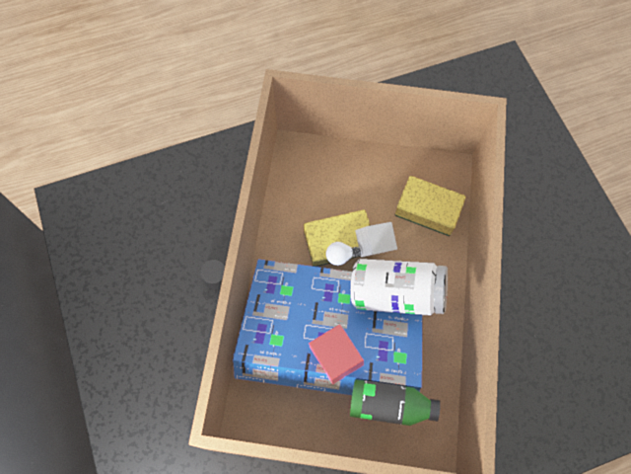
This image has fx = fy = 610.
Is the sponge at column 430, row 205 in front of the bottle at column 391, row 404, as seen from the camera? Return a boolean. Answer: False
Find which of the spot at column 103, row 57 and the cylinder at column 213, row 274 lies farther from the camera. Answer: The spot at column 103, row 57.
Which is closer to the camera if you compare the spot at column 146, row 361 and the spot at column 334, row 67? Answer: The spot at column 146, row 361.
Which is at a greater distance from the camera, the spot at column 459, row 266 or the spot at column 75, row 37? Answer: The spot at column 75, row 37.
